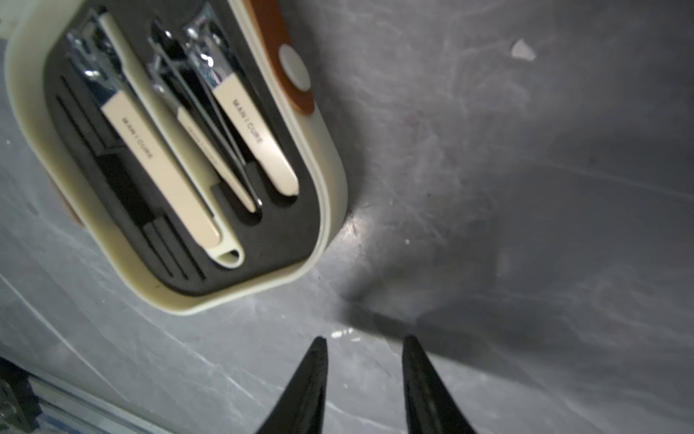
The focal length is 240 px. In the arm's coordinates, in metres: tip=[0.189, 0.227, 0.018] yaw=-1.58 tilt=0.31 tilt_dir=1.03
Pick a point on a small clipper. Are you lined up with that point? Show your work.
Small clipper: pixel (208, 50)
Going straight down, the gripper lands at: (360, 332)
Offset right in the image ≈ -0.042 m
Offset up in the image ≈ 0.097 m
Image right, in the arm's axes = (cos(yaw), sin(yaw)) = (cos(-1.58), sin(-1.58)) = (-0.009, -1.000)
Image up, in the arm's axes = (-sin(yaw), cos(yaw)) = (1.000, -0.009)
Move = offset right × image right + offset up × image up = -0.042 × (-0.009, -1.000) + 0.097 × (1.000, -0.009) = (0.097, 0.041) m
Target = tip + move = (0.189, 0.227) + (0.097, 0.041) = (0.286, 0.268) m
Length of the move = √(0.097² + 0.041²) = 0.105 m
Lined up (within 0.02 m)? 0.105 ≥ 0.02, so no
